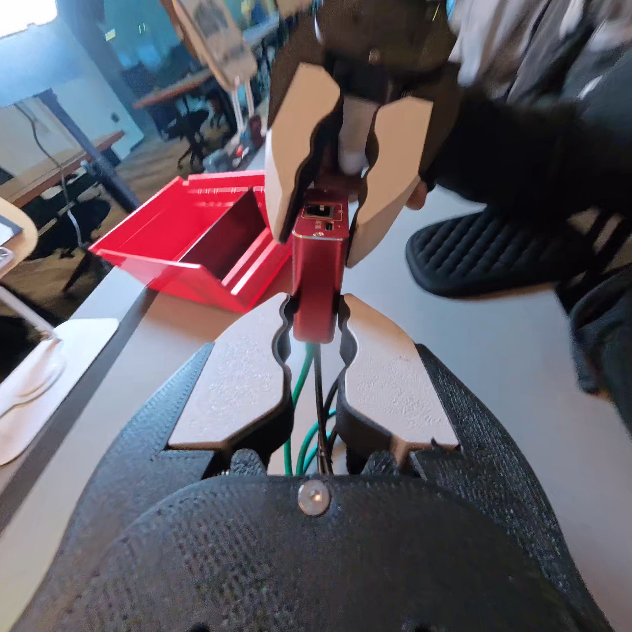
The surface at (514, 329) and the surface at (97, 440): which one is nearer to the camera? The surface at (514, 329).
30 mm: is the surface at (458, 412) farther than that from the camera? Yes.
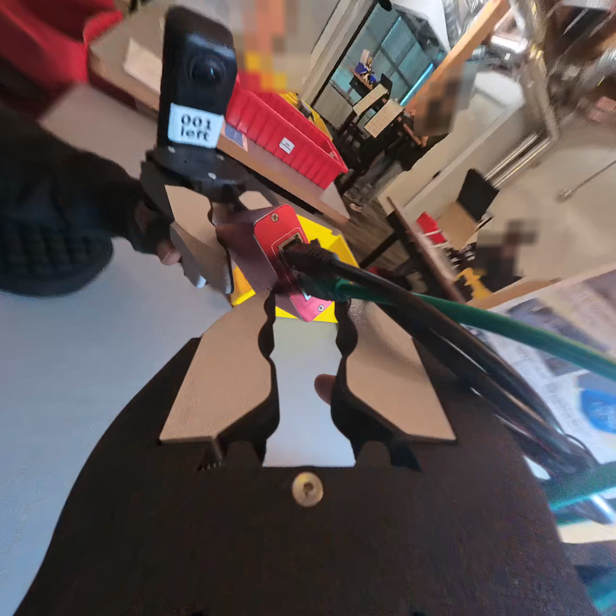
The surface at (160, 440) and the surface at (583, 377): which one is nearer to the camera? The surface at (160, 440).
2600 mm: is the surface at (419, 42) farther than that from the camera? Yes.
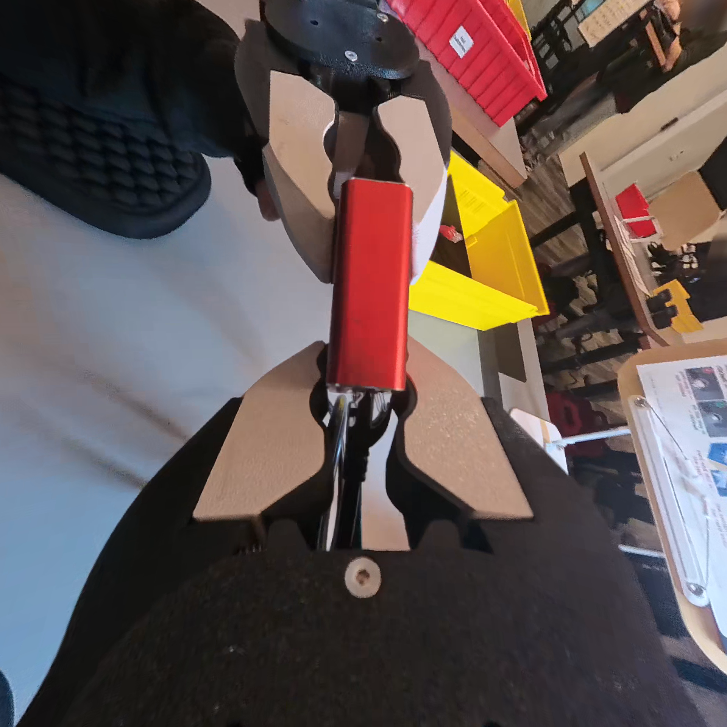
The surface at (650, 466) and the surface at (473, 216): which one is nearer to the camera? The surface at (650, 466).
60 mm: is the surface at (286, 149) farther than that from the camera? Yes.
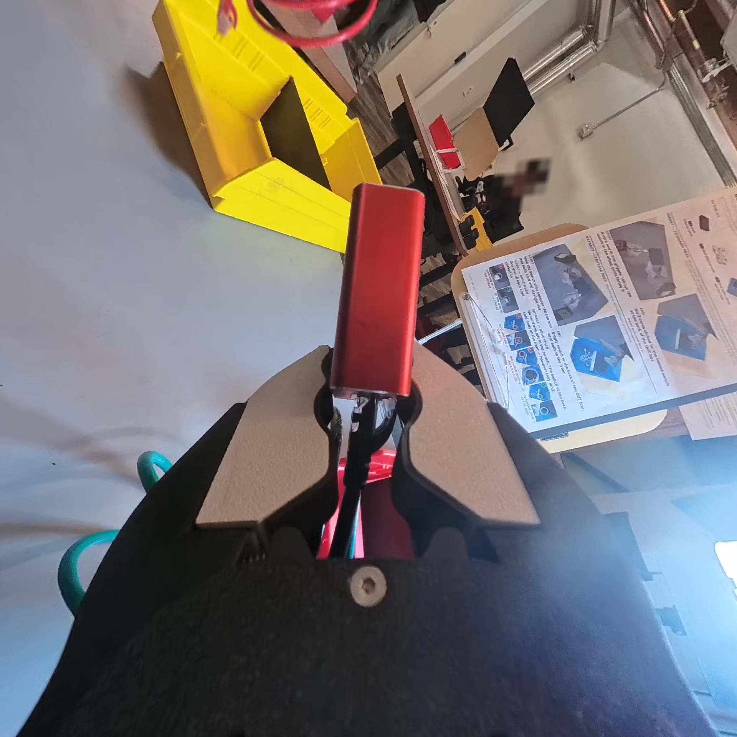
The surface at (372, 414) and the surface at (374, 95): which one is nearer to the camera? The surface at (372, 414).
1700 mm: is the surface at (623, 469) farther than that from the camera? Yes.
